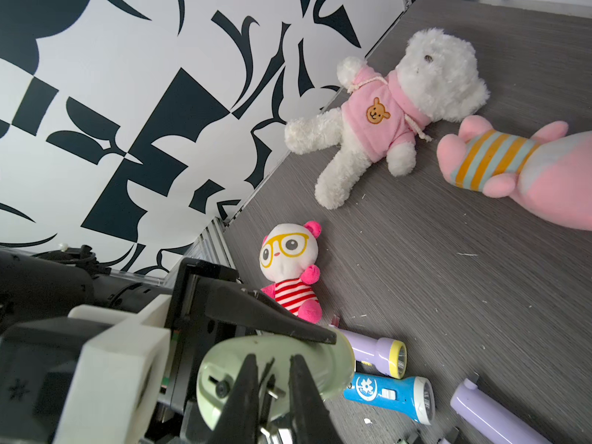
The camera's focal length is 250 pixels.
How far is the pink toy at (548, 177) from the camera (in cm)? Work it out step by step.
True size ≈ 11.6 cm
Opposite edges: (536, 214), (566, 123)
Size in the image = √((566 - 536)² + (214 - 123)²) = 96 px
Distance from the camera = focal length × true size / size in the image = 250 × 11.6 / 96 = 30.2 cm
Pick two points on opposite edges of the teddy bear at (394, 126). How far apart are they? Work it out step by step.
True size ≈ 19.5 cm
Opposite edges: (362, 60), (414, 166)
Size in the image = √((414 - 362)² + (166 - 60)²) = 118 px
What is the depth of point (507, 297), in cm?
31.5
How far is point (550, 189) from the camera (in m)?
0.26
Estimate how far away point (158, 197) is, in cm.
64.9
